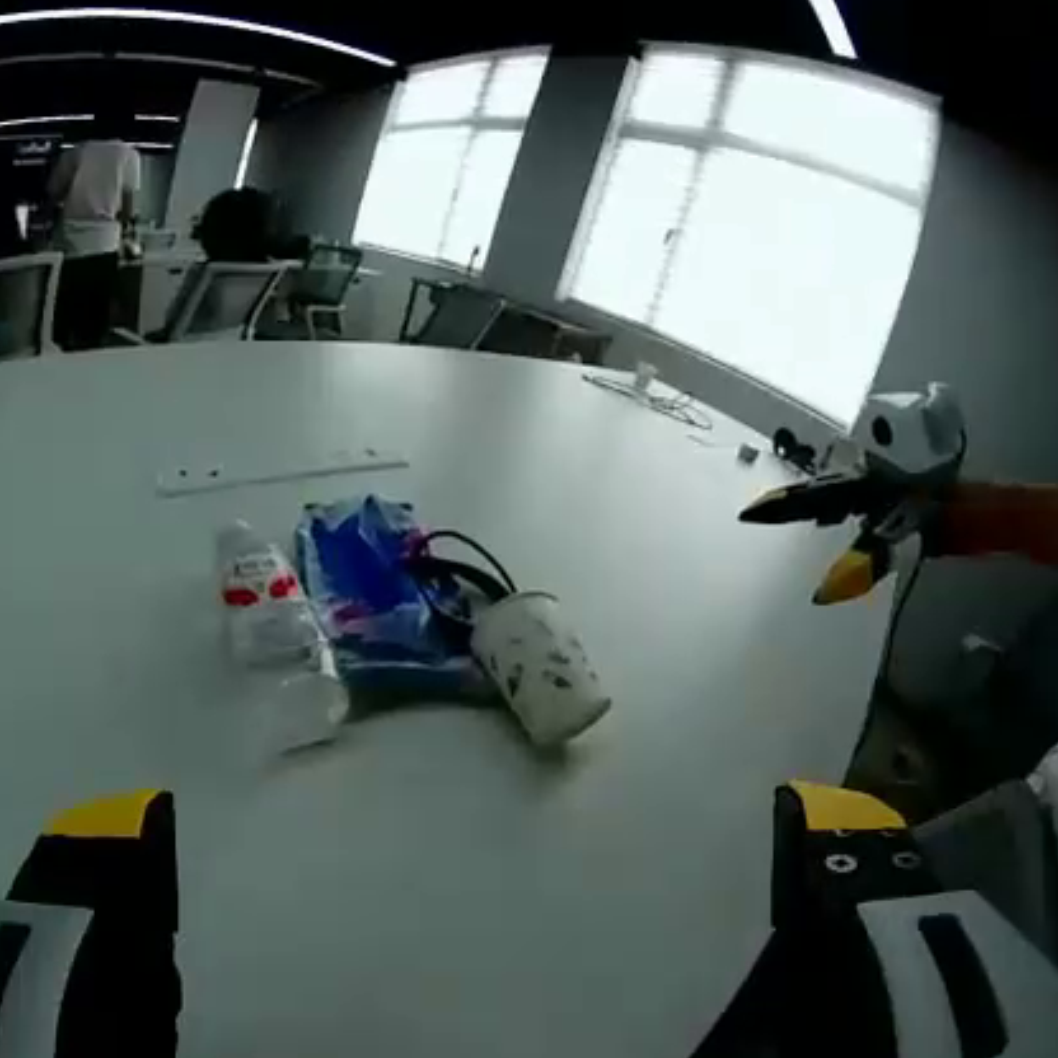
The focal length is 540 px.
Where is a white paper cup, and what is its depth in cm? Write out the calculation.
Position in the image: (525, 642)
Opposite edges: (501, 601), (575, 734)
Span in pixels = sqrt((575 - 501)^2 + (734 - 601)^2) = 152 px
Physical span ≈ 9.4 cm
Distance = focal length * physical span / span in pixels = 540 * 9.4 / 152 = 33.4 cm
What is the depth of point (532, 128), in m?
2.549
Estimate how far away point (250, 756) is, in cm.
26.3
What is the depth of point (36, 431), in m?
0.479
